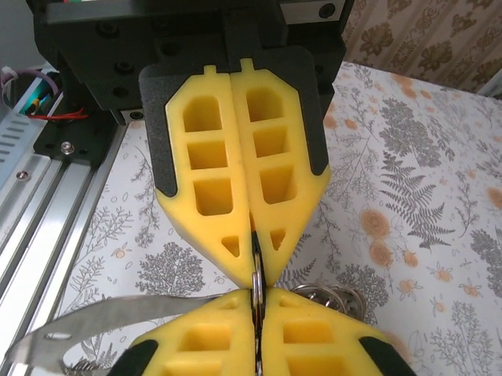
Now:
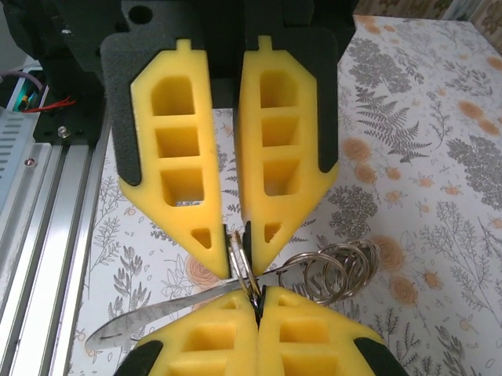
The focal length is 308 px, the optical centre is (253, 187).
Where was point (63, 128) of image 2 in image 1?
[67, 144]
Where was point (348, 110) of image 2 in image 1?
[372, 176]
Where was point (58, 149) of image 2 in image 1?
[57, 164]
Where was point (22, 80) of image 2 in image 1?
[38, 80]
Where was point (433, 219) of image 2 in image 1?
[447, 322]
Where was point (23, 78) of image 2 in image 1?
[39, 79]
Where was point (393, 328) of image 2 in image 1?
out of view
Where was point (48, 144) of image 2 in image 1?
[47, 158]
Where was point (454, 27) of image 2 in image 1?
[491, 105]
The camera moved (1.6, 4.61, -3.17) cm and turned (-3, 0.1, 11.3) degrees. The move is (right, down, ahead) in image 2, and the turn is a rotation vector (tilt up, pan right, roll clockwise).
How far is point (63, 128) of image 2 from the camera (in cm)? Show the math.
Same point in image 1: (67, 144)
Lens distortion: small
Without the rotation = (67, 144) rotated by (3, -0.1, -11.3) degrees = (59, 165)
Disparity in y = 165 - 128 = 37 px
Pixels from centre = 165 - 187 = -22 px
Depth = (focal length × move down - pixels from centre × move ahead) / disparity = (308 × 4.61 - (-22) × (-3.17)) / 37 = (1419.88 - 69.74) / 37 = 1350.14 / 37 = 36.5 cm
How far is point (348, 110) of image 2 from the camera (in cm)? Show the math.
Same point in image 1: (372, 176)
Lens distortion: small
Without the rotation = (372, 176) rotated by (3, -0.1, -11.3) degrees = (366, 137)
Disparity in y = 137 - 110 = 27 px
Pixels from centre = 137 - 187 = -50 px
Depth = (focal length × move down - pixels from centre × move ahead) / disparity = (308 × 4.61 - (-50) × (-3.17)) / 27 = (1419.88 - 158.5) / 27 = 1261.38 / 27 = 46.7 cm
